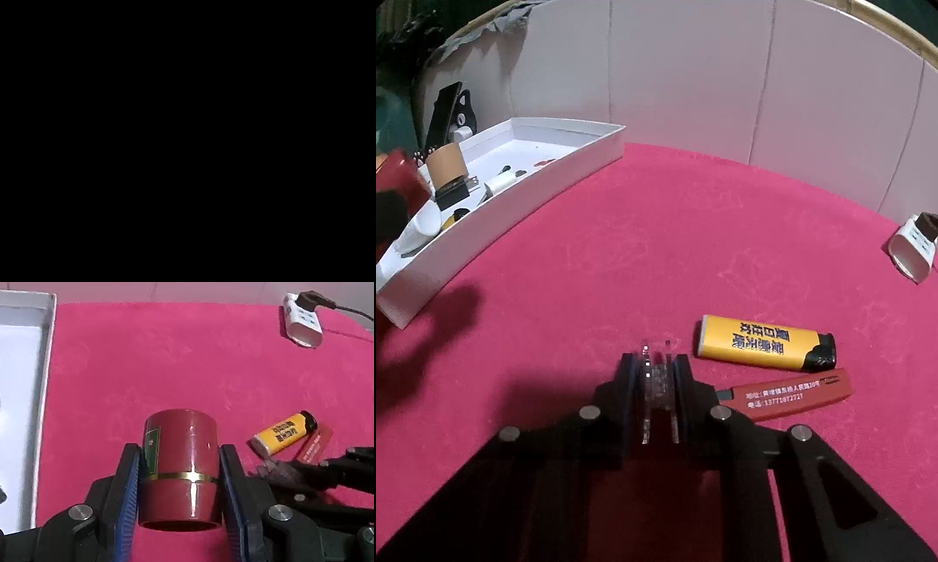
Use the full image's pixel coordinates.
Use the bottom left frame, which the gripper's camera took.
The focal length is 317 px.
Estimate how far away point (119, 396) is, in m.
0.278
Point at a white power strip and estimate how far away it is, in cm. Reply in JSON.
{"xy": [302, 321], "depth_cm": 43.4}
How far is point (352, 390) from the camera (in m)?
0.380
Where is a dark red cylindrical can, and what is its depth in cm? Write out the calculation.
Location: (180, 454)
Endpoints: (145, 470), (219, 470)
Apparent span = 219 - 145 = 74 px
Actual span ~ 2.5 cm
Distance = focal length * actual span / apparent span = 317 * 2.5 / 74 = 10.7 cm
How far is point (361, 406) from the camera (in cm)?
35.6
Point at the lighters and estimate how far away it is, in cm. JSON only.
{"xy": [284, 436], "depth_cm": 26.7}
